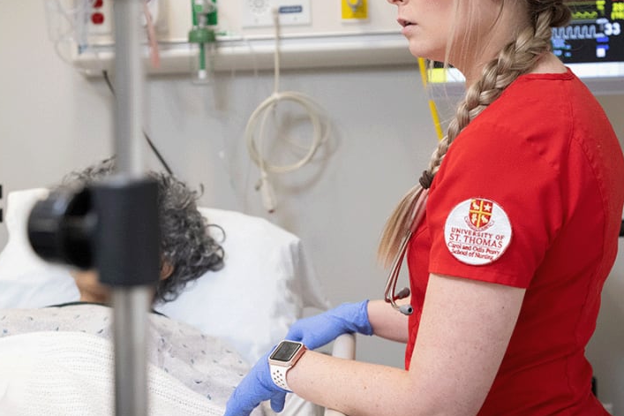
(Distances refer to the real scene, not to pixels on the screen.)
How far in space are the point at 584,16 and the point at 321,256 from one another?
104 cm

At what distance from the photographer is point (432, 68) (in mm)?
1829

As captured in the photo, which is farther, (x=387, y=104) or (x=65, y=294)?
(x=387, y=104)

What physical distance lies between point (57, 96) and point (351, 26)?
37.2 inches

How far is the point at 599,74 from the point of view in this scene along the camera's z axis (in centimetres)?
223

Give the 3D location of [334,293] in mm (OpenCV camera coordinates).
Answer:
(69, 269, 2632)

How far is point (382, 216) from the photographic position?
8.57ft

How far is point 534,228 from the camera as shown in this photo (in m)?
0.93

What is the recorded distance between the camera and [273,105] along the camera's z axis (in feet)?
8.18

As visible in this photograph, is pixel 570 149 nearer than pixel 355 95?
Yes

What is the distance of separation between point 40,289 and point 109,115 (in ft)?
2.18

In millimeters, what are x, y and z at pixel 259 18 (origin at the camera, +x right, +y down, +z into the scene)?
(-150, -545, 2385)

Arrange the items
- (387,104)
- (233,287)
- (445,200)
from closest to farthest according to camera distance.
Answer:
(445,200) < (233,287) < (387,104)

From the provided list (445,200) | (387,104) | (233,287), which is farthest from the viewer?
(387,104)

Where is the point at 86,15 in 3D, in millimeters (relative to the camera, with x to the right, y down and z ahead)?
(-630, -539, 2315)

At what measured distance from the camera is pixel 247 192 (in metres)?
2.60

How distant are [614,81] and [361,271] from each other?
3.05ft

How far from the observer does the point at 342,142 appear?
2.58 meters

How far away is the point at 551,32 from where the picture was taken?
1.12 meters

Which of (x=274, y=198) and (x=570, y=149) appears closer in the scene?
(x=570, y=149)

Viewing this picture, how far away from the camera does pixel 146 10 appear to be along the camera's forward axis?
2275 mm

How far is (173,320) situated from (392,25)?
3.45 ft

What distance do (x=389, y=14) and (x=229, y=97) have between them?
0.56 meters
